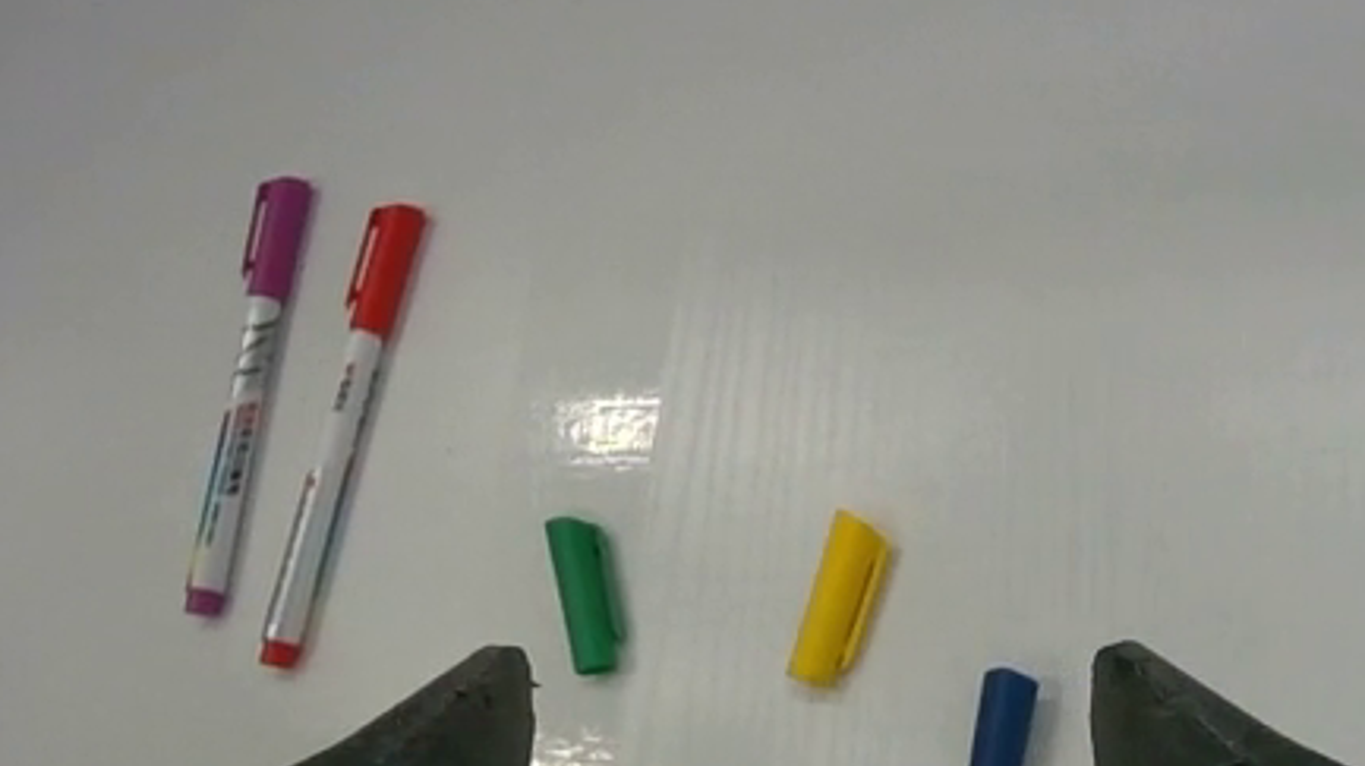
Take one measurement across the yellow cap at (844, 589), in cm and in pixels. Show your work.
Real span ≈ 4.0 cm
Edge pixels: (814, 685), (866, 523)
Apparent span = sqrt((866 - 814)^2 + (685 - 523)^2) = 170 px
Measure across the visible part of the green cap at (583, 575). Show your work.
Real span ≈ 4.1 cm
Edge pixels: (572, 517), (603, 672)
Apparent span = sqrt((603 - 572)^2 + (672 - 517)^2) = 158 px
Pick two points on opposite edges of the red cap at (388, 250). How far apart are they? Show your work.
Real span ≈ 3.9 cm
Edge pixels: (364, 329), (402, 206)
Apparent span = sqrt((402 - 364)^2 + (329 - 206)^2) = 129 px
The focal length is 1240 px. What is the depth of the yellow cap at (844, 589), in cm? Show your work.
Distance from the camera = focal length * real span / apparent span = 1240 * 4.0 / 170 = 29.2 cm
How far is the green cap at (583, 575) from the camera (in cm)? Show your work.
Distance from the camera = focal length * real span / apparent span = 1240 * 4.1 / 158 = 32.2 cm
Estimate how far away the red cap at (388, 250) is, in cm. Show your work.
Distance from the camera = focal length * real span / apparent span = 1240 * 3.9 / 129 = 37.5 cm
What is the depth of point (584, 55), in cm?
36.9
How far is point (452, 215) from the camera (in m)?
0.372
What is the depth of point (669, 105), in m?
0.353
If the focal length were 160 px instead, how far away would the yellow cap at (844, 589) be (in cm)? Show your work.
Distance from the camera = focal length * real span / apparent span = 160 * 4.0 / 170 = 3.8 cm
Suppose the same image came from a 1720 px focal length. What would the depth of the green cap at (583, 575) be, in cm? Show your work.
Distance from the camera = focal length * real span / apparent span = 1720 * 4.1 / 158 = 44.6 cm
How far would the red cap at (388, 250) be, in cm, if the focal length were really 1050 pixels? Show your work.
Distance from the camera = focal length * real span / apparent span = 1050 * 3.9 / 129 = 31.7 cm
